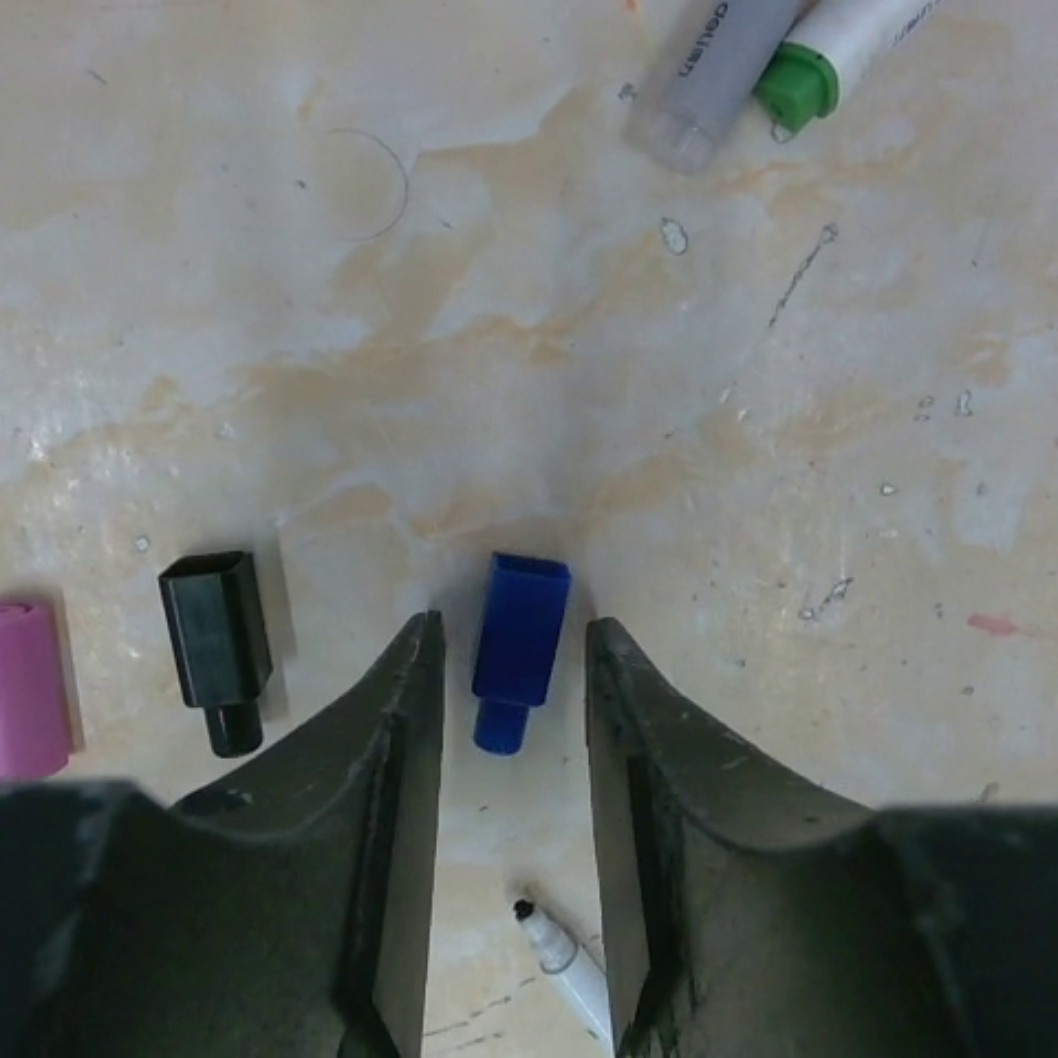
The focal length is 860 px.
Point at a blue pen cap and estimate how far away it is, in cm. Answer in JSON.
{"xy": [525, 607], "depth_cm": 14.2}
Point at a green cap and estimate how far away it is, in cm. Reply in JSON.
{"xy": [799, 89], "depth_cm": 12.5}
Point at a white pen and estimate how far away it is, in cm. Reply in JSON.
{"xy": [569, 964], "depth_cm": 16.4}
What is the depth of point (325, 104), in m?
0.131
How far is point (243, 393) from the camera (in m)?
0.141
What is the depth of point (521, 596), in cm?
14.1
